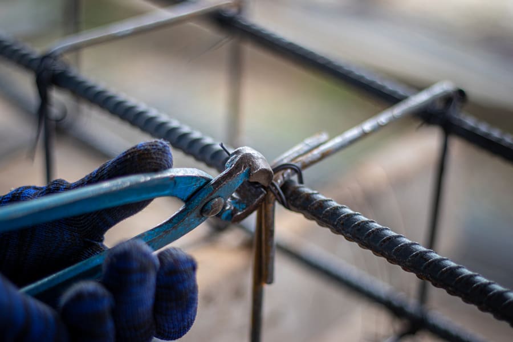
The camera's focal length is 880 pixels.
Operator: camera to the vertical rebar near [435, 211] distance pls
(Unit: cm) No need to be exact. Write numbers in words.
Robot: seventy-four centimetres
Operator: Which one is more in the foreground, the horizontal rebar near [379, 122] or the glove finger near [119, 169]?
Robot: the glove finger
